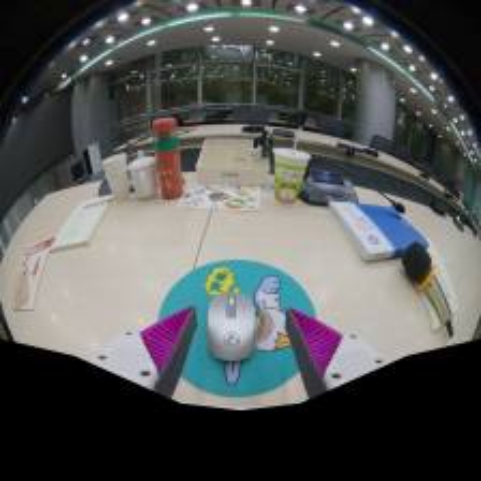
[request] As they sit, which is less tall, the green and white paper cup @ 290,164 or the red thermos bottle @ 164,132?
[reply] green and white paper cup
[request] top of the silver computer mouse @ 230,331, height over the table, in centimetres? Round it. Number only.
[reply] 4
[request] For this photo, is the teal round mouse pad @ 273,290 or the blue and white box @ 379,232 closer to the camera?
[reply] teal round mouse pad
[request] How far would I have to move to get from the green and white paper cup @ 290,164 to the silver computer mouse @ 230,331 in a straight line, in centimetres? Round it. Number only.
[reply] 36
